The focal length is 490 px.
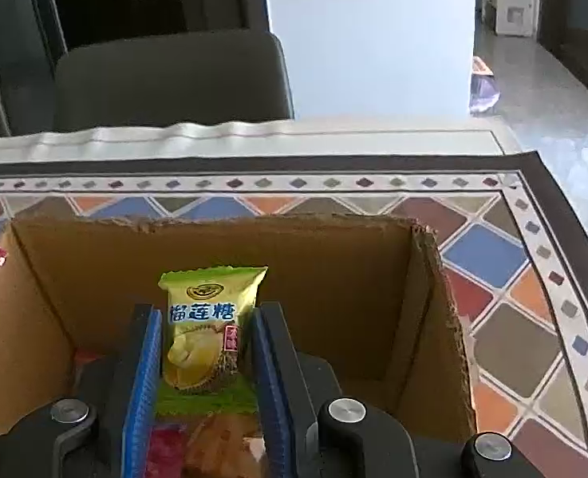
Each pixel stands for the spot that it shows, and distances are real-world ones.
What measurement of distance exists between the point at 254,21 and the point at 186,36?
0.687 metres

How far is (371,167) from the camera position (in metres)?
0.556

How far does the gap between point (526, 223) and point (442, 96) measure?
1053mm

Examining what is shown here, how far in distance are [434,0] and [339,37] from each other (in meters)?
0.298

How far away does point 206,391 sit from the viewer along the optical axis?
0.112m

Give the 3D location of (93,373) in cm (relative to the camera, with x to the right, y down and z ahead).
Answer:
(-3.9, 2.8, 9.0)

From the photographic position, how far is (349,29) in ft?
4.216

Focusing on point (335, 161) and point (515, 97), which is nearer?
point (335, 161)

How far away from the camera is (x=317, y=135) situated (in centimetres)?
62.4

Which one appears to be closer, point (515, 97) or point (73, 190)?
point (73, 190)

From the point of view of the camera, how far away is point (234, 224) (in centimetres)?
24.7

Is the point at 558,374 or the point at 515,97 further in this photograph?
the point at 515,97

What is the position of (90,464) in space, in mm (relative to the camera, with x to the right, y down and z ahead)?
(-30, 37, 68)

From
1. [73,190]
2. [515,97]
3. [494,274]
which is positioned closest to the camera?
[494,274]

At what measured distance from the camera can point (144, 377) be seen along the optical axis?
0.287 feet

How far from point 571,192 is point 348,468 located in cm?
195.4

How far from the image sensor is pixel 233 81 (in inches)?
26.28

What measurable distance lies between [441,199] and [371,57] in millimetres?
964

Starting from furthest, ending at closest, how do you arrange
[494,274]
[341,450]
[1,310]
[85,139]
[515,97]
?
[515,97]
[85,139]
[494,274]
[1,310]
[341,450]

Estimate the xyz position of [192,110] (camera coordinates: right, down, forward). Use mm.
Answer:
(-143, -184, 679)

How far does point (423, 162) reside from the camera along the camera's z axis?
559 mm

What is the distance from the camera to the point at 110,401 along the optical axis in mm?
79

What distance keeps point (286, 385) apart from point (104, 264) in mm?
209
